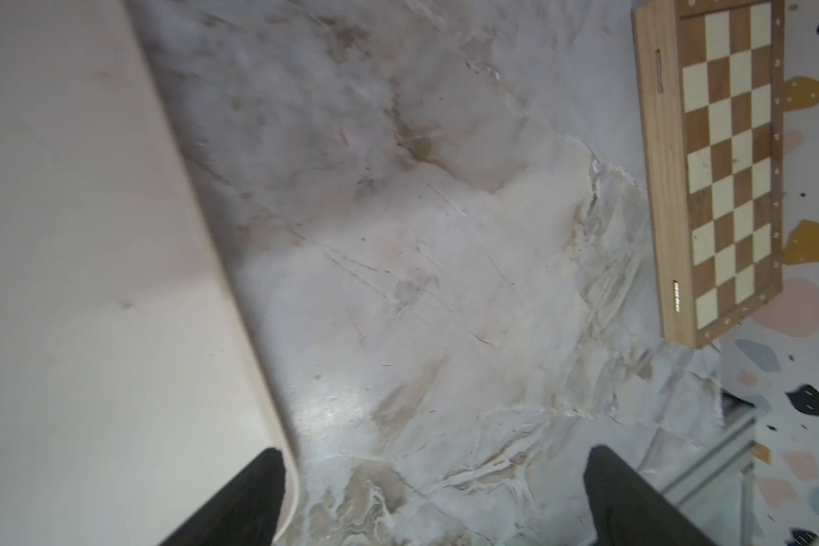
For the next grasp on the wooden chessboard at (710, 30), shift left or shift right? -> right
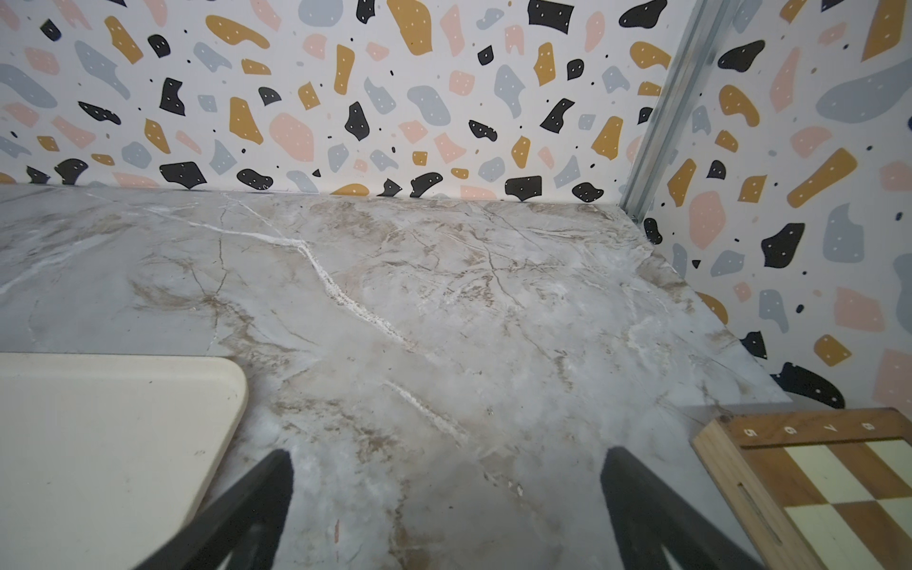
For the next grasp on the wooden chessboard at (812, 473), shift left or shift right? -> right
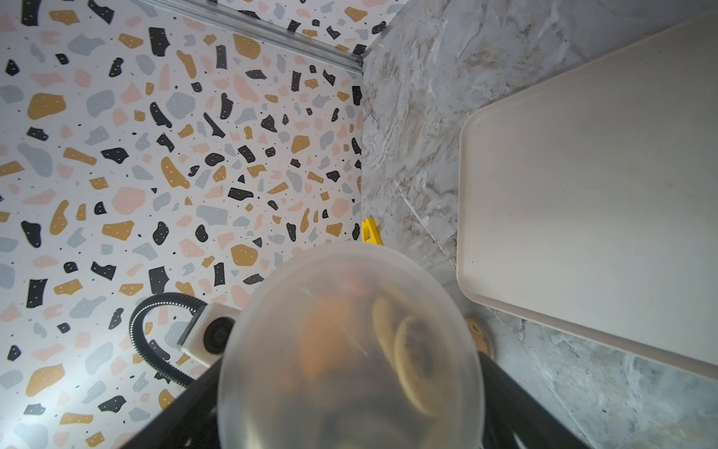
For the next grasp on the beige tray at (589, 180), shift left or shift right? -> right
